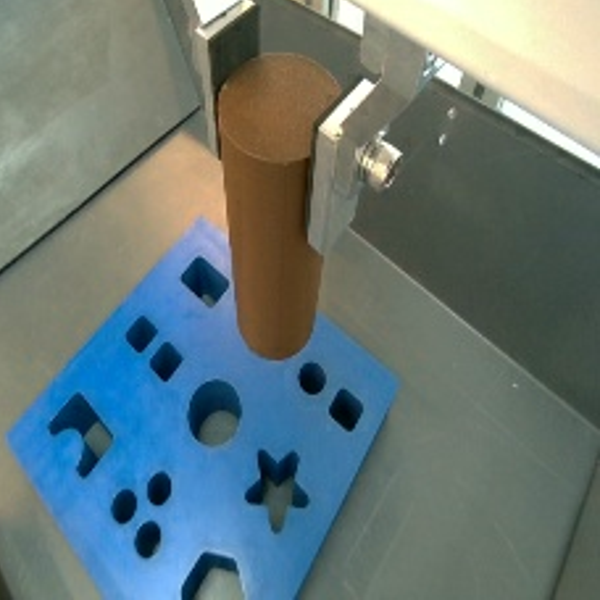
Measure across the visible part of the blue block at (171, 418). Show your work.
Actual size ≈ 22.7 cm
Edges: (87, 345), (318, 546)
Size in the image = √((318 - 87)² + (546 - 345)²) = 306 px
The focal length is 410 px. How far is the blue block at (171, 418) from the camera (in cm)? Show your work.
Distance = focal length × actual size / size in the image = 410 × 22.7 / 306 = 30.4 cm
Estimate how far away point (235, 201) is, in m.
0.140
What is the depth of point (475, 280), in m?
0.388
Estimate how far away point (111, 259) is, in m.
0.472
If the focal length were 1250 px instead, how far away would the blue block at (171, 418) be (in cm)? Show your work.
Distance = focal length × actual size / size in the image = 1250 × 22.7 / 306 = 92.7 cm
